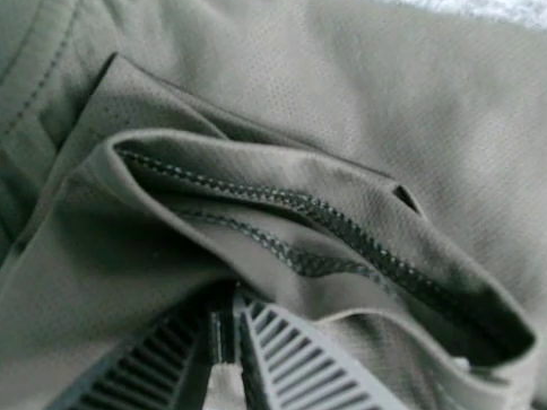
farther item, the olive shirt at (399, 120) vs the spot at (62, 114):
the olive shirt at (399, 120)
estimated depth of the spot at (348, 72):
149 mm
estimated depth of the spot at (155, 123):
128 mm
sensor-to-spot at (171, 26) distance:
131 mm
